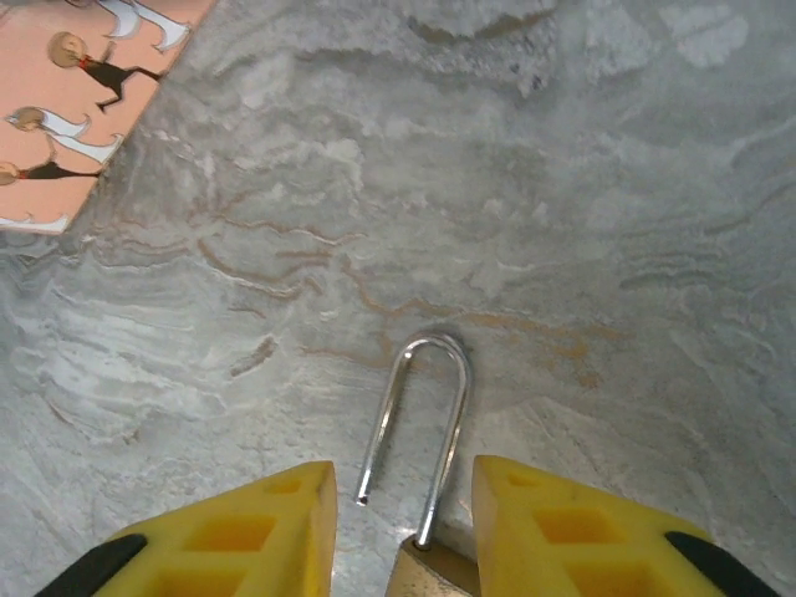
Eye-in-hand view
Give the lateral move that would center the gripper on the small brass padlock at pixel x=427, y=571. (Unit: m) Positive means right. 0.006
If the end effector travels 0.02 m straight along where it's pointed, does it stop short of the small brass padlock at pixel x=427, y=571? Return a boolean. false
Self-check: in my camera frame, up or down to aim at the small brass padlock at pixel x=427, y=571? down
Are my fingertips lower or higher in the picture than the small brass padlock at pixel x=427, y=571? higher
